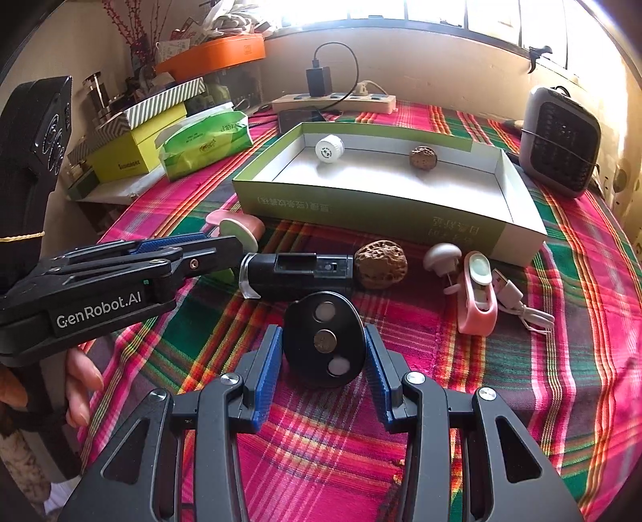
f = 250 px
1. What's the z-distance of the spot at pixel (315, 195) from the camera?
16.4 centimetres.
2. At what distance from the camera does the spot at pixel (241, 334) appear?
Approximately 13.6 centimetres.
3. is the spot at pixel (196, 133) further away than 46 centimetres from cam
No.
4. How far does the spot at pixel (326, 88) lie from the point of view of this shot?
It's 40.1 centimetres away.
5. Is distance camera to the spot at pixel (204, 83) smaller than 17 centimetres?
No.
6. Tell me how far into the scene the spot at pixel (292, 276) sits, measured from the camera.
The camera is 13.3 centimetres from the spot at pixel (292, 276).
